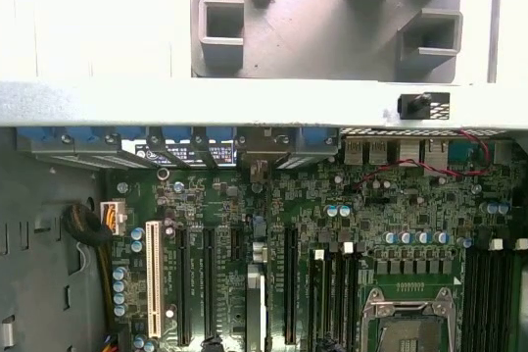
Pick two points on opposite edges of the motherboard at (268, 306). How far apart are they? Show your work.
Physical size: about 27.8 cm
Opposite edges: (122, 325), (478, 281)
Size in the image = sqrt((478 - 122)^2 + (325 - 281)^2) = 359 px
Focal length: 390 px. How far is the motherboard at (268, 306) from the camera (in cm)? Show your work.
Depth = focal length * physical size / size in the image = 390 * 27.8 / 359 = 30.2 cm
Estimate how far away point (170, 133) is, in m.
0.17
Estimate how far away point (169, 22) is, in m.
0.29
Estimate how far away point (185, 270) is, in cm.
28.7
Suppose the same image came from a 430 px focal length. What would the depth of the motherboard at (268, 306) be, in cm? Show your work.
Depth = focal length * physical size / size in the image = 430 * 27.8 / 359 = 33.3 cm
